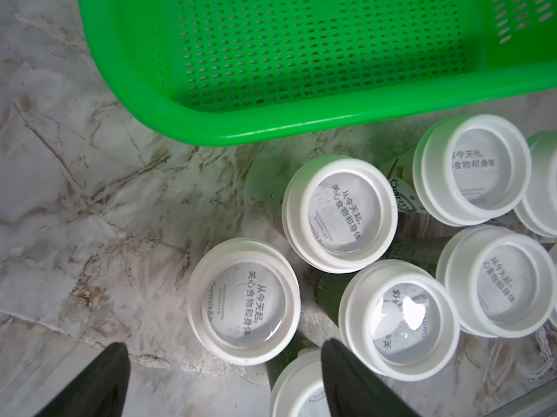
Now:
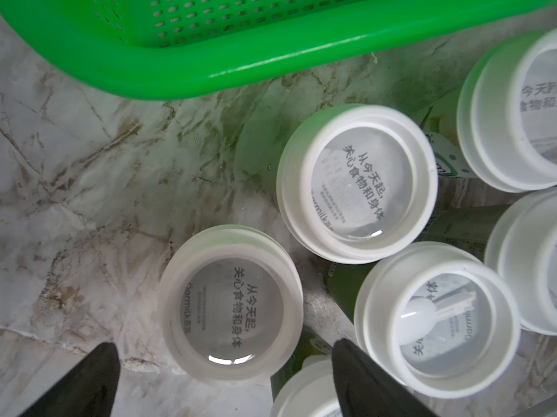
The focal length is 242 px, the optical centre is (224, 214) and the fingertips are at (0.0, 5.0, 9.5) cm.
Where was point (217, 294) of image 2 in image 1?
[234, 291]
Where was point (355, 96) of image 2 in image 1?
[341, 145]
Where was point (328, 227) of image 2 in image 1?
[320, 243]
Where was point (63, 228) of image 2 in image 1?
[97, 235]
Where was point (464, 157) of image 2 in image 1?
[418, 198]
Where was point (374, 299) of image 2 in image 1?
[353, 301]
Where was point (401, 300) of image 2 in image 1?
[372, 302]
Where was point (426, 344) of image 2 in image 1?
[393, 339]
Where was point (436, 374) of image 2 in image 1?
[401, 363]
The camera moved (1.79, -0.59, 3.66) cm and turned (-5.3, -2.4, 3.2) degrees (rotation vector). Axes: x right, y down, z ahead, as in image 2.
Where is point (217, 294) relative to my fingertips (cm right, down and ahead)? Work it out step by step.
Same point in image 1: (234, 291)
Lens distortion: small
Without the rotation = (234, 291) rotated by (5.3, 2.4, -3.2) degrees = (247, 266)
Disparity in x = 247 − 217 = 30 px
Pixels from centre = 247 − 224 = 23 px
Depth = (focal length × move right − pixels from centre × move ahead) ÷ disparity = (242 × 1.79 − 23 × 3.66) ÷ 30 = (433.18 − 84.18) ÷ 30 = 349 ÷ 30 = 11.6 cm
Right of the camera ≈ -0.3 cm
Down from the camera ≈ 3.6 cm
Offset = (right, down, depth) − fingertips = (-0.3, 3.6, 11.6) − (0.0, 5.0, 9.5) = (-0.3, -1.4, 2.1) cm
Between the fingers? no
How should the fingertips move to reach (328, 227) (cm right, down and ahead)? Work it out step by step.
Same point in image 1: (320, 243)
Lens distortion: small, but non-square pixels can throw off triangulation
Estimated depth ≈ 11.0 cm
Right of the camera = (x − centre x) × depth ÷ focal length = (328 − 224) × 11.0 ÷ 242 = 4.7 cm
Down from the camera = (y − centre y) × depth ÷ focal length = (227 − 214) × 11.0 ÷ 242 = 0.6 cm
Offset = (right, down, depth) − fingertips = (4.7, 0.6, 11.0) − (0.0, 5.0, 9.5) = (4.7, -4.4, 1.5) cm
Between the fingers? no
